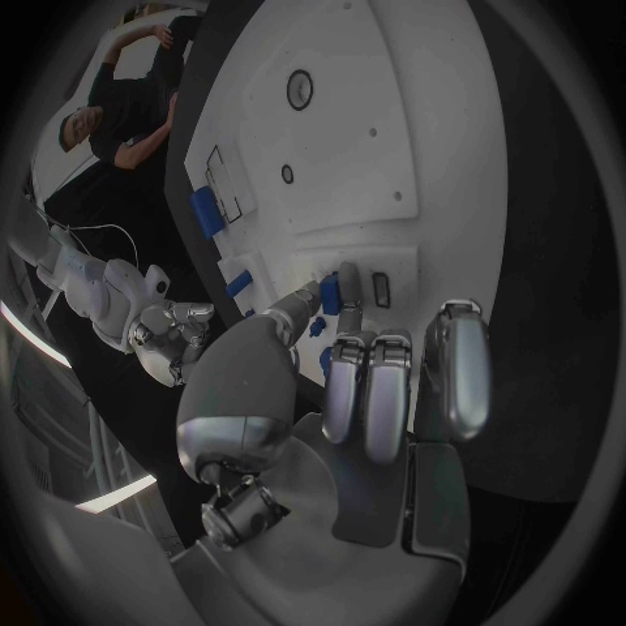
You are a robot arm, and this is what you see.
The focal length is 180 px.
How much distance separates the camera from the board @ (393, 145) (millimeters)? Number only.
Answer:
64
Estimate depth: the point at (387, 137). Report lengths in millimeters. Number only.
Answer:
64
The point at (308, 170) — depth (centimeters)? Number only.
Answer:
10.0
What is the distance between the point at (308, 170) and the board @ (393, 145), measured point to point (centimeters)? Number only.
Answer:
5.6
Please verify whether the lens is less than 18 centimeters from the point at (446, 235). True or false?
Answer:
true
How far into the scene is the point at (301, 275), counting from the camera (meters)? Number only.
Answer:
0.162
